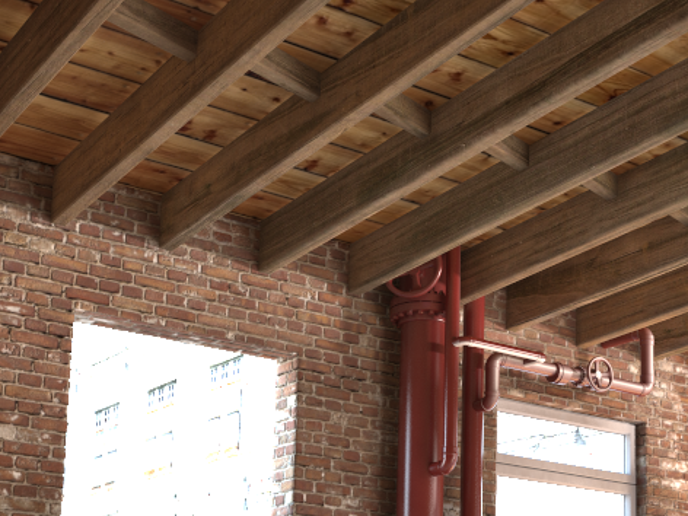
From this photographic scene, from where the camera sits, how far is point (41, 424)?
6018 mm

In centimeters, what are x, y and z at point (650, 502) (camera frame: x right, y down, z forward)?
(200, 157, 825)

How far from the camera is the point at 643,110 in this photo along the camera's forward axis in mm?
5649

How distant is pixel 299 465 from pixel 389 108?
209 centimetres

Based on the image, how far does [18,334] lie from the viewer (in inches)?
239

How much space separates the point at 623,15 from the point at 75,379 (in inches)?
1342

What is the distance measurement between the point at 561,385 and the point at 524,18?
3353 millimetres

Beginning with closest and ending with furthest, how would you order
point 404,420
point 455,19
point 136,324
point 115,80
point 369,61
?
1. point 455,19
2. point 369,61
3. point 115,80
4. point 136,324
5. point 404,420

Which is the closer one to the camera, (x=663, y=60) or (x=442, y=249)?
(x=663, y=60)

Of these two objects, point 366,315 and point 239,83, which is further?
point 366,315

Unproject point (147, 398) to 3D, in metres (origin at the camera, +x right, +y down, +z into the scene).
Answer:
(-5.09, 3.62, 33.23)

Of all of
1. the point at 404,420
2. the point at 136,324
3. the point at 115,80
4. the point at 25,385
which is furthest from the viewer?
the point at 404,420

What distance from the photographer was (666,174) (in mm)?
6264

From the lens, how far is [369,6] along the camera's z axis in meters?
5.15

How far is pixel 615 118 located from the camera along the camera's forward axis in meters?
5.78

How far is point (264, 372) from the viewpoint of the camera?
28.5 m

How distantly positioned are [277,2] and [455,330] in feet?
8.90

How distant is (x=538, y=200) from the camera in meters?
6.14

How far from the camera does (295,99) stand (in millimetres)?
5750

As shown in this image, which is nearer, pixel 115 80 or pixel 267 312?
pixel 115 80

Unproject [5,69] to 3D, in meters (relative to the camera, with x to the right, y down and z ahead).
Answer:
(-1.36, -0.74, 5.35)

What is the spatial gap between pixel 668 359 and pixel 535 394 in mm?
1259

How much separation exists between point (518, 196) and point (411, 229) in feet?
2.71
